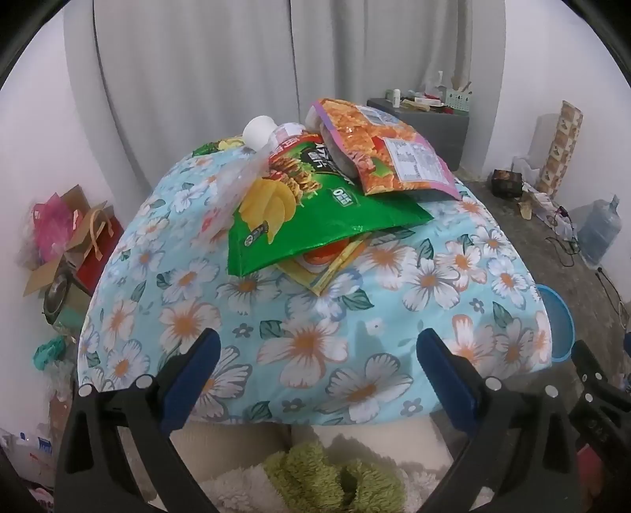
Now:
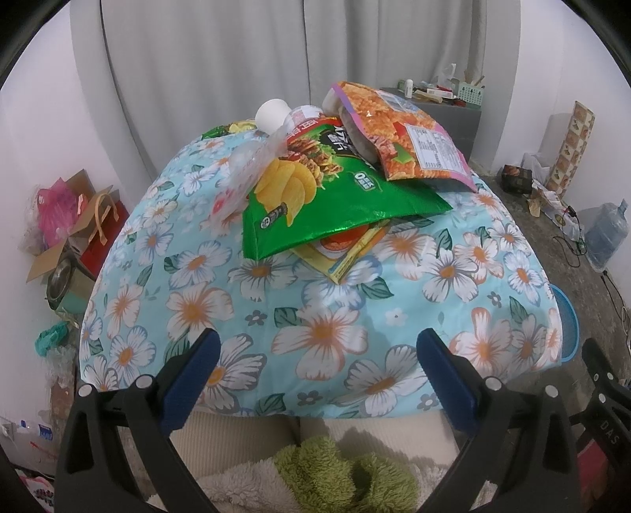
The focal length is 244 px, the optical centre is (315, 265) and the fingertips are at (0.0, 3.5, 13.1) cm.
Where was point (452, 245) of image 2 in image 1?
[434, 254]
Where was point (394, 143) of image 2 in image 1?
[373, 157]
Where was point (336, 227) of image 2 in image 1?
[314, 242]
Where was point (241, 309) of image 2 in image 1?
[229, 322]
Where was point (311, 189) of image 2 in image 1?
[291, 207]
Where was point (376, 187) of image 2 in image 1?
[353, 202]
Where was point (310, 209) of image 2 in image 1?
[290, 226]
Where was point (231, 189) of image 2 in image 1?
[219, 208]
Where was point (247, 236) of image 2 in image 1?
[232, 254]
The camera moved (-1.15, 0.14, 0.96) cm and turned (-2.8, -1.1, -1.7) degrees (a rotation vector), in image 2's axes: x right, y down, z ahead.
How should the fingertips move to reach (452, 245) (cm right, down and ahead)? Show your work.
In image 1: (434, 254)
Lens distortion: too large to triangulate
Estimated depth ≈ 22.0 cm
Right of the camera ≈ 14.1 cm
Down from the camera ≈ -2.1 cm
Offset = (right, down, depth) − fingertips = (14.1, -2.1, 22.0) − (0.0, 3.5, 13.1) = (14.1, -5.6, 8.9) cm
If I closed now, would that point be between the fingertips? no
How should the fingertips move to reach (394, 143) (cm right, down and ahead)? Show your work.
In image 1: (373, 157)
Lens distortion: too large to triangulate
Estimated depth ≈ 20.3 cm
Right of the camera ≈ 7.6 cm
Down from the camera ≈ -11.7 cm
Offset = (right, down, depth) − fingertips = (7.6, -11.7, 20.3) − (0.0, 3.5, 13.1) = (7.6, -15.2, 7.2) cm
If I closed now, would that point be between the fingertips? no
